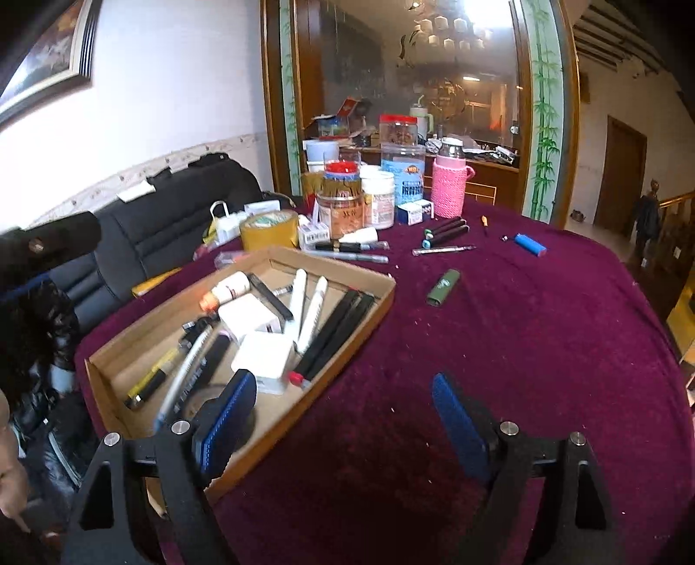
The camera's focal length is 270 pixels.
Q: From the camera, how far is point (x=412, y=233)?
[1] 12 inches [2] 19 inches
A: [2] 19 inches
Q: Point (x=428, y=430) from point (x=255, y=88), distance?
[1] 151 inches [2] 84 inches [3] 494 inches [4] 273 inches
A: [2] 84 inches
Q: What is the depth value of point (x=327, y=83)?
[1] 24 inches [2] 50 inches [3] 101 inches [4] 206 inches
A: [2] 50 inches
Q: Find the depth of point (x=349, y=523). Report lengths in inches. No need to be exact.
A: 5 inches
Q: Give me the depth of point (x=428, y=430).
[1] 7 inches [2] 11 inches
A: [1] 7 inches
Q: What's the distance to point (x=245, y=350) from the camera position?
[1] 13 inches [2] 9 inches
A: [2] 9 inches
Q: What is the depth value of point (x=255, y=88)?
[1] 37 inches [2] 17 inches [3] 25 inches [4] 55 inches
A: [4] 55 inches
